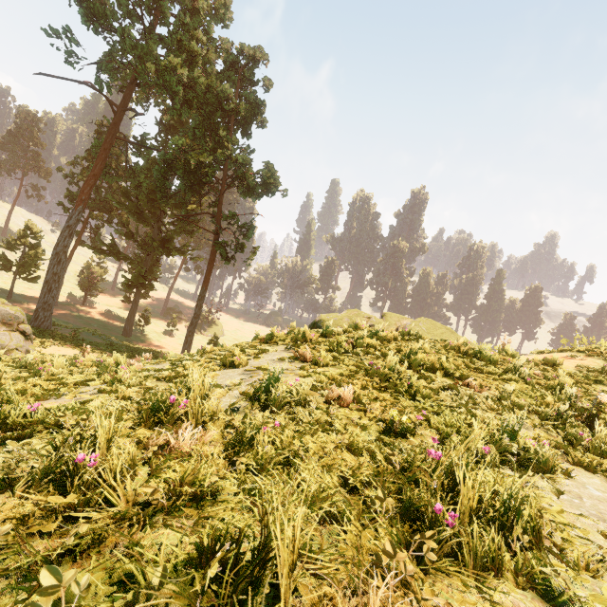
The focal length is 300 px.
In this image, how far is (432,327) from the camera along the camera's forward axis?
14.9 m

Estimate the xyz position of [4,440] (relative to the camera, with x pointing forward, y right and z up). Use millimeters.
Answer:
(2166, -2136, -978)

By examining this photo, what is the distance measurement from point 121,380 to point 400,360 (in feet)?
16.8

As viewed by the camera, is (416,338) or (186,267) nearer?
(416,338)

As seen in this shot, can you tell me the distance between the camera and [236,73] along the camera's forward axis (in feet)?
93.6

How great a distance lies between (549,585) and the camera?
136 centimetres

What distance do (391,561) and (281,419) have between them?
1.71 metres

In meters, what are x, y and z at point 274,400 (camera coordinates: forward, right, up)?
(3.21, -0.31, -1.03)

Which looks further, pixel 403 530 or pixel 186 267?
pixel 186 267

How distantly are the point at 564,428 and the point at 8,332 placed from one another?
69.5 feet

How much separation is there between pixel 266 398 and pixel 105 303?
216 ft

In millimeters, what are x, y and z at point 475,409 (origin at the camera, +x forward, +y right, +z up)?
(4430, 2512, -1543)

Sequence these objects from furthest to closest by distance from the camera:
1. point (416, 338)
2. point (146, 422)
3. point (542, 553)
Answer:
point (416, 338)
point (146, 422)
point (542, 553)

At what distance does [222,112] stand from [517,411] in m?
32.0

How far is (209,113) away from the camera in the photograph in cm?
2648

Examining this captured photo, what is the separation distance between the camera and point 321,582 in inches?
43.6

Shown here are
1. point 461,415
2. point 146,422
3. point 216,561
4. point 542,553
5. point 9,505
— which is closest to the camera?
point 216,561

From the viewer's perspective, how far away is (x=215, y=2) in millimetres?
27203

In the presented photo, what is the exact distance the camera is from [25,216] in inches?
2990

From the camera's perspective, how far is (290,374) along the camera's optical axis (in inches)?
200

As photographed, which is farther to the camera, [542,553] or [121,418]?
[121,418]

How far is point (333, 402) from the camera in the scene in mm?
3408

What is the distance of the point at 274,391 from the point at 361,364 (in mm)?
2986
